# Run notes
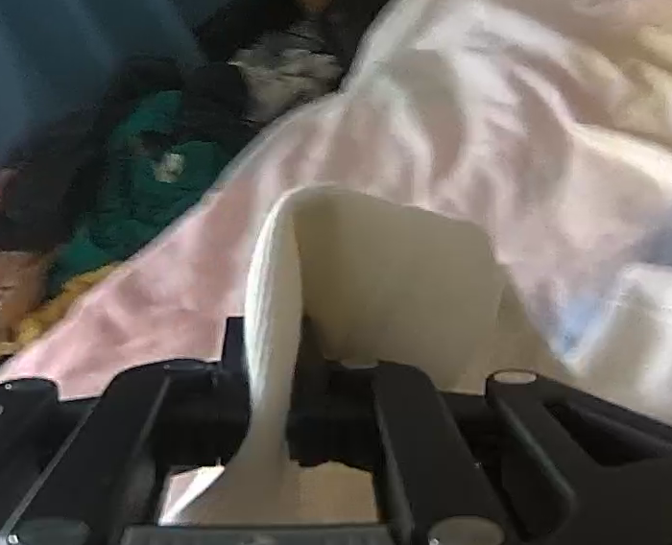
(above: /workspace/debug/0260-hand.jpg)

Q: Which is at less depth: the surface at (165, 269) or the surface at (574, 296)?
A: It looks like the surface at (574, 296) is nearer.
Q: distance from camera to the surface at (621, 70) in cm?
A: 45 cm from the camera.
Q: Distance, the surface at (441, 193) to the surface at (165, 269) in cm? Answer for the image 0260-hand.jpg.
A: approx 21 cm
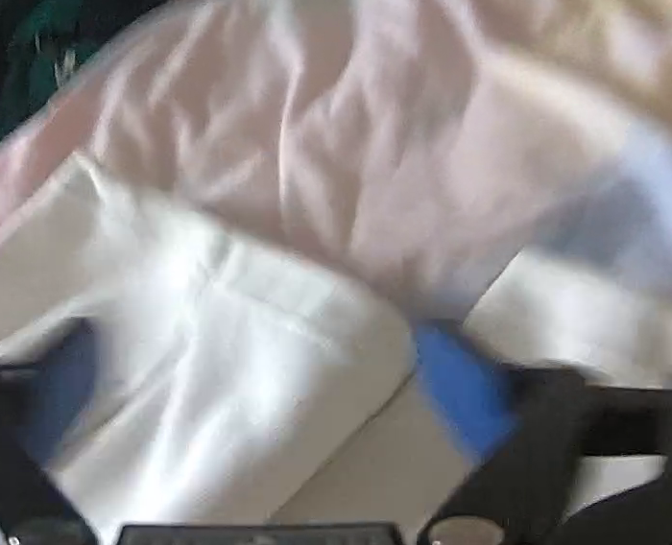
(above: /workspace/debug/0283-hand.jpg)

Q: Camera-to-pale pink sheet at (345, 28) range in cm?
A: That's 40 cm.
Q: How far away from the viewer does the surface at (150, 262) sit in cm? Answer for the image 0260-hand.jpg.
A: It's roughly 53 cm from the lens.
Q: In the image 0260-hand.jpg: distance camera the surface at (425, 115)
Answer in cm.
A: 53 cm from the camera.
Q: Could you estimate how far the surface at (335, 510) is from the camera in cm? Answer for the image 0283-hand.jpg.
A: I'd say 20 cm.
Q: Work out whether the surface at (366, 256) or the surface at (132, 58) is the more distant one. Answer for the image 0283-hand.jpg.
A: It's the surface at (132, 58).
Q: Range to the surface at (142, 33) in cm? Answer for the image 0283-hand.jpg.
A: I'd estimate 45 cm.
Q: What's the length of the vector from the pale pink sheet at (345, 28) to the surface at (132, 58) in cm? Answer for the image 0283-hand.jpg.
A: 14 cm or so.
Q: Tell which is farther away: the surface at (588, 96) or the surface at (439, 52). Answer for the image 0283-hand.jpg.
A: The surface at (439, 52).
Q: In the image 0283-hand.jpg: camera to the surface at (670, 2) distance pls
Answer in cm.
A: It's about 31 cm away.
